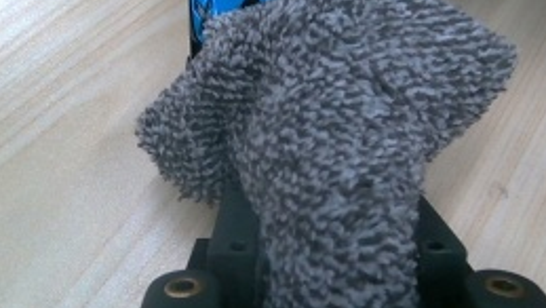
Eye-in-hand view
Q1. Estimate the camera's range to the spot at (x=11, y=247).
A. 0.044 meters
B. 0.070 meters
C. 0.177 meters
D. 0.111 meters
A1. D

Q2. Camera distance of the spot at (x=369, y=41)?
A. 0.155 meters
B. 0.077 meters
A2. B

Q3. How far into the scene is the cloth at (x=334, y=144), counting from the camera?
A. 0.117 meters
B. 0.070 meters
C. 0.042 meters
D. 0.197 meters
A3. B

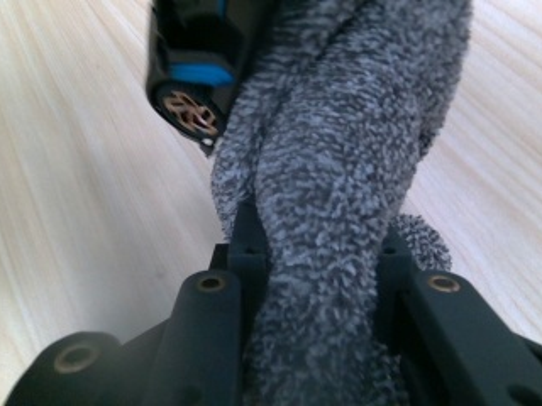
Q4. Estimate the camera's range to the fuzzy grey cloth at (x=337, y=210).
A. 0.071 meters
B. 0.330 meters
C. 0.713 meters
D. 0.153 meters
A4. A

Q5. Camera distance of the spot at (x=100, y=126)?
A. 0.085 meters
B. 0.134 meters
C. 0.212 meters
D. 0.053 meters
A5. C

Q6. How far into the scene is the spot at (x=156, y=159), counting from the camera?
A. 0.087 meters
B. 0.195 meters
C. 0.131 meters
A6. B

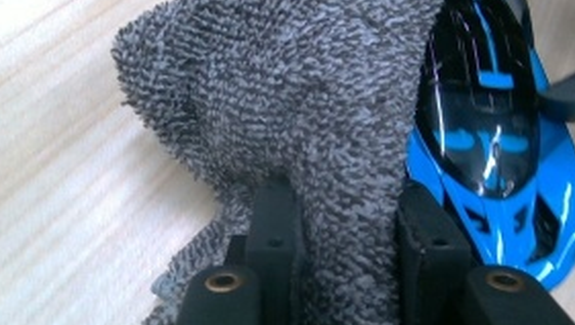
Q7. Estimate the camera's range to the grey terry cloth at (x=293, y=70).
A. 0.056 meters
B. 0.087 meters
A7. B

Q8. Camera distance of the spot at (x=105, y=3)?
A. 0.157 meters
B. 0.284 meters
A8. A

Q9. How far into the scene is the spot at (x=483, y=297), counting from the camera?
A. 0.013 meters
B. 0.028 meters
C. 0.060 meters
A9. C

